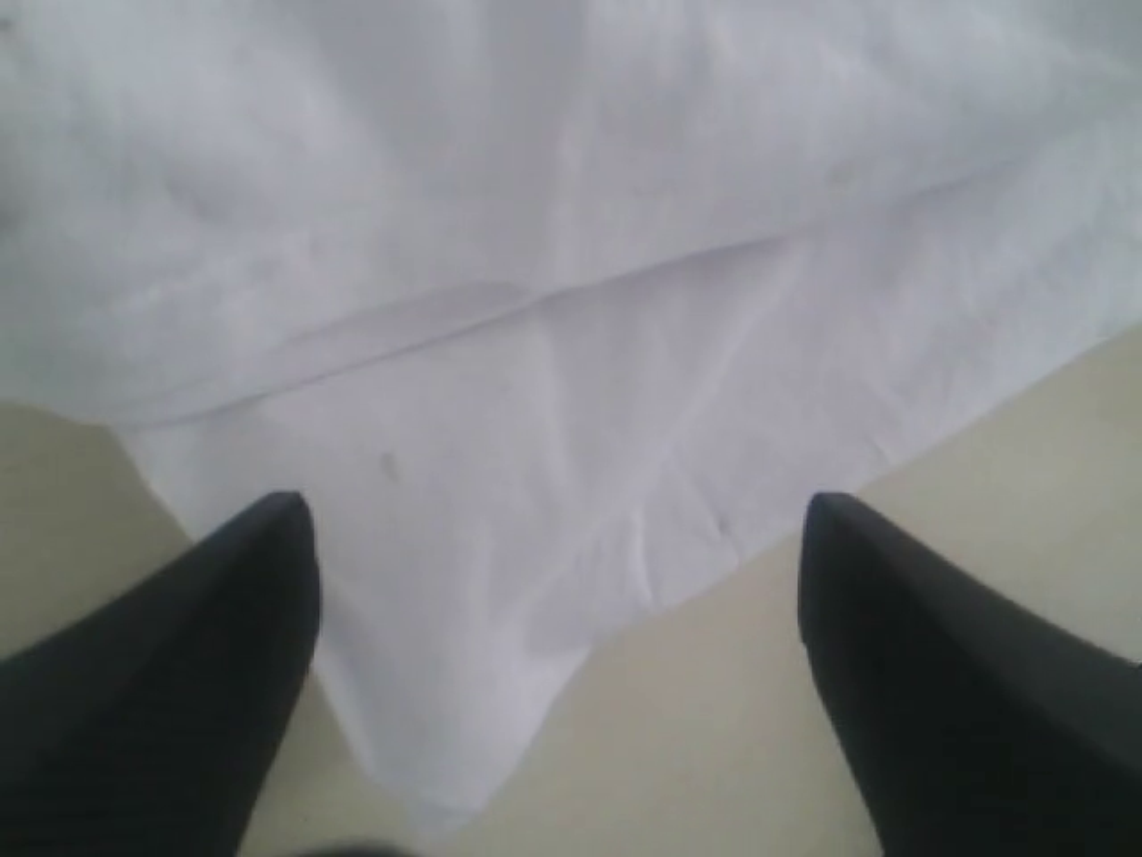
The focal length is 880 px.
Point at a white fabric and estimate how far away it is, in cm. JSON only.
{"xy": [557, 286], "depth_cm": 18.7}
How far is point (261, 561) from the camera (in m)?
0.106
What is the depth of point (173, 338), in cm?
16.2
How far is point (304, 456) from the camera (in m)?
0.178
